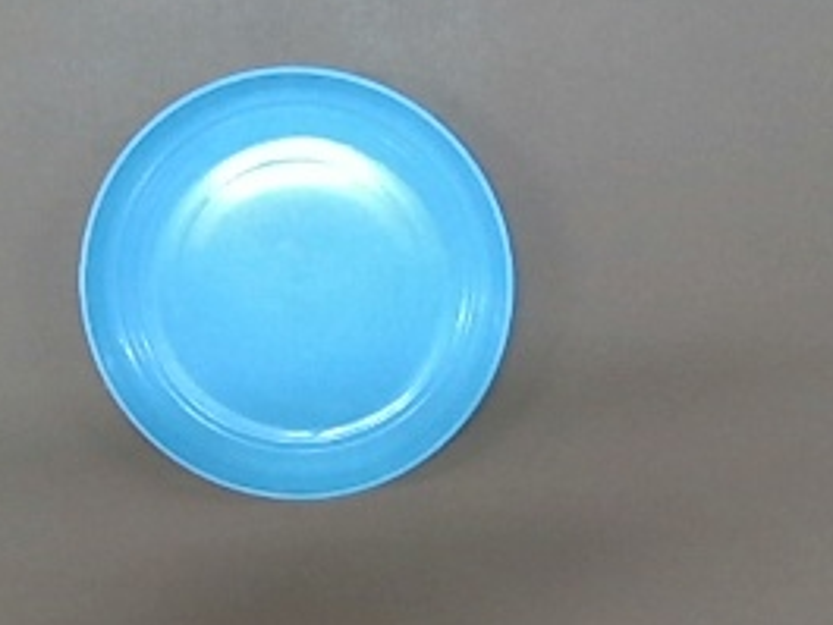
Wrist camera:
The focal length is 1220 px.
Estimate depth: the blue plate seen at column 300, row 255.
about 57.1 centimeters
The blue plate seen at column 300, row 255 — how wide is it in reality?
about 19.6 centimeters
